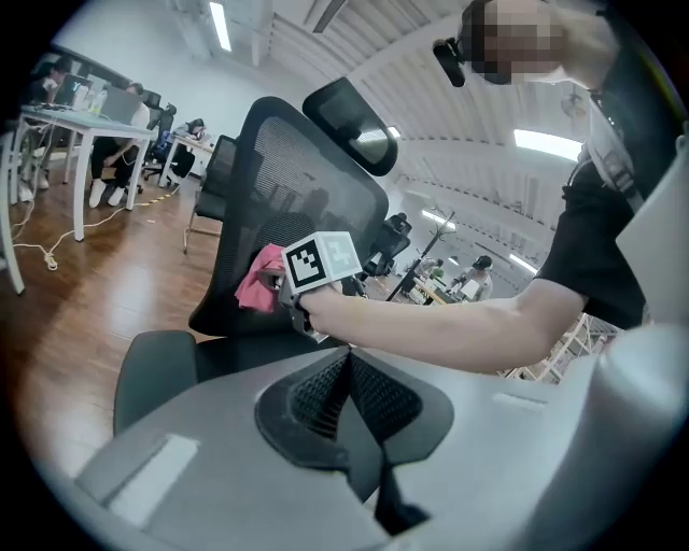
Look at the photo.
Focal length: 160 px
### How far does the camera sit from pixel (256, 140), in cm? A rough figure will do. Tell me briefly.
Pixel (256, 140) lies at roughly 24 cm from the camera.

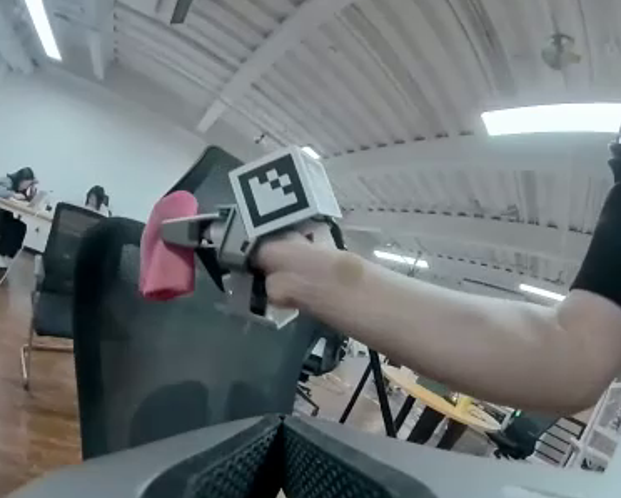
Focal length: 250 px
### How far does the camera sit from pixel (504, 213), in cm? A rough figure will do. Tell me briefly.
Pixel (504, 213) lies at roughly 284 cm from the camera.

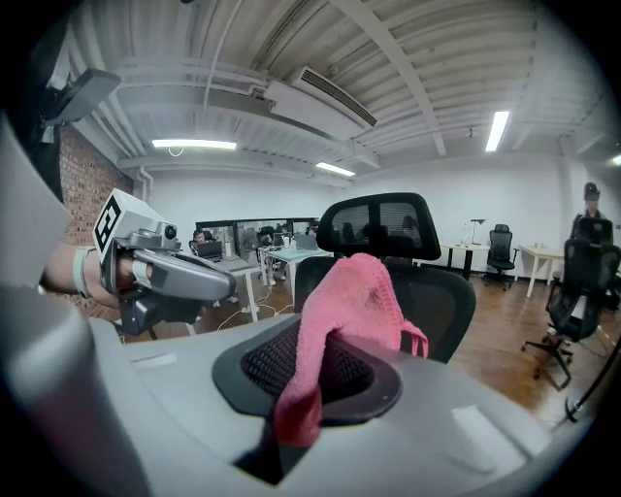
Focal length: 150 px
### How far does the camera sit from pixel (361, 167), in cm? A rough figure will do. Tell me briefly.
Pixel (361, 167) lies at roughly 390 cm from the camera.

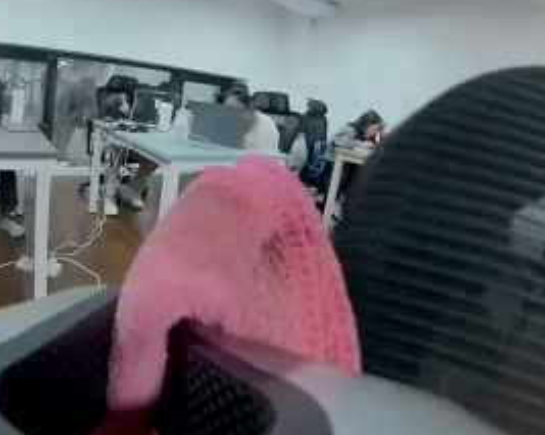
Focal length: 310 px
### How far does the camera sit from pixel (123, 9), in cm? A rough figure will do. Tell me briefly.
Pixel (123, 9) lies at roughly 243 cm from the camera.

